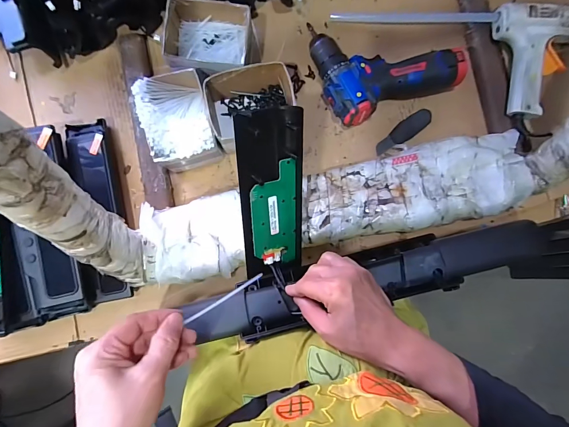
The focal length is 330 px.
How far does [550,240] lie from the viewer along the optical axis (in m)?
1.528

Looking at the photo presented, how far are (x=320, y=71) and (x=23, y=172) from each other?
412mm

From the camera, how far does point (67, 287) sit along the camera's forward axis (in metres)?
0.454

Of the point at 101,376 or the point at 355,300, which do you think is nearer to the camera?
the point at 101,376

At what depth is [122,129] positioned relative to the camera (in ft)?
1.725

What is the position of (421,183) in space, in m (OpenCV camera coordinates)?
(0.197, -0.043, 0.473)

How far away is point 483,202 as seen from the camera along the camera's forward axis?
46.0 cm

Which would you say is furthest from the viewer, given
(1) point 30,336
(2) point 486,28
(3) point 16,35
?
(1) point 30,336

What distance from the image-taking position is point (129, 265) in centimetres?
40.8

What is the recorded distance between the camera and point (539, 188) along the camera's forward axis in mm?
479

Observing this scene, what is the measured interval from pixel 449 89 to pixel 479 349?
5.344ft

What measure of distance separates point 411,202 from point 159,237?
35.3 centimetres

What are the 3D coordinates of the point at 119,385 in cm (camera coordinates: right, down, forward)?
(-12.4, 12.9, 24.7)

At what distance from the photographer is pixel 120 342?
0.270 m

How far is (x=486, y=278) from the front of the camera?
5.433 feet

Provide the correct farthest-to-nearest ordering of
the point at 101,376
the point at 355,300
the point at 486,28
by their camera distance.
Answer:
the point at 486,28
the point at 355,300
the point at 101,376

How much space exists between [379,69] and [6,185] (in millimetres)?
472

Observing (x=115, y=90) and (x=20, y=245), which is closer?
(x=20, y=245)

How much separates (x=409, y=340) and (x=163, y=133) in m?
0.385

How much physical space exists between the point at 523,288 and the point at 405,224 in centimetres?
149.0

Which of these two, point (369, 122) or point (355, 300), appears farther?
point (369, 122)

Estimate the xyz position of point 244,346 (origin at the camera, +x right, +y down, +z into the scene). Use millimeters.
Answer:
(-44, 147, 363)

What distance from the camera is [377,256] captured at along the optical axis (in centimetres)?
40.6
